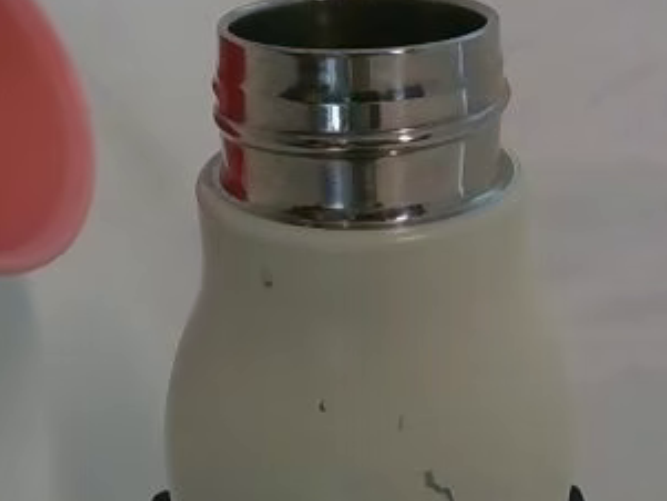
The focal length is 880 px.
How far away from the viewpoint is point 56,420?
0.26 meters

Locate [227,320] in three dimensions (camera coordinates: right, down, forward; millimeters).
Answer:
(-15, 10, 127)

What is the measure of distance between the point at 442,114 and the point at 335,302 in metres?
0.03

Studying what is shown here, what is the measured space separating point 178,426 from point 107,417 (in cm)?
15.7

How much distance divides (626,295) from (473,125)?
15.64 inches

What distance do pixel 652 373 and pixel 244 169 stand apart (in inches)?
16.25

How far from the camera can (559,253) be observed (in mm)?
501

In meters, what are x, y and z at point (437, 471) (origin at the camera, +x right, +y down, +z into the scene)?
(0.015, 0.031, 0.124)

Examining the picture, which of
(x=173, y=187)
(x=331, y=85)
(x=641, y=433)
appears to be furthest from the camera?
(x=641, y=433)

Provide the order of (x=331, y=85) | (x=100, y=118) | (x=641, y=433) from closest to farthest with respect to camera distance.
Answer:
(x=331, y=85)
(x=100, y=118)
(x=641, y=433)

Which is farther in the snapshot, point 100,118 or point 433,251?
point 100,118

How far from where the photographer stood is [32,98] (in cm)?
17.9

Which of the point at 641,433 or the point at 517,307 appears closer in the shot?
the point at 517,307

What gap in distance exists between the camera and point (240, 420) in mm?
128

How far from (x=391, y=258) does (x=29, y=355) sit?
18.0 cm

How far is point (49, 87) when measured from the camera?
17.9cm

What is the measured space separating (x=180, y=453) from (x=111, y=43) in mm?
268

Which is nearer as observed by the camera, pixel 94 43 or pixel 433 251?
pixel 433 251

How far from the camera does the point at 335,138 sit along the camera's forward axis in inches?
4.42

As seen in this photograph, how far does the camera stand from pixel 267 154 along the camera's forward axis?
0.383 ft

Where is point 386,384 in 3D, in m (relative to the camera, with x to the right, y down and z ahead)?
(0.007, 0.018, 0.120)

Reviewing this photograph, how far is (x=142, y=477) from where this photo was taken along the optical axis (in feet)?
0.96

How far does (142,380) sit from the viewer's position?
1.020 ft
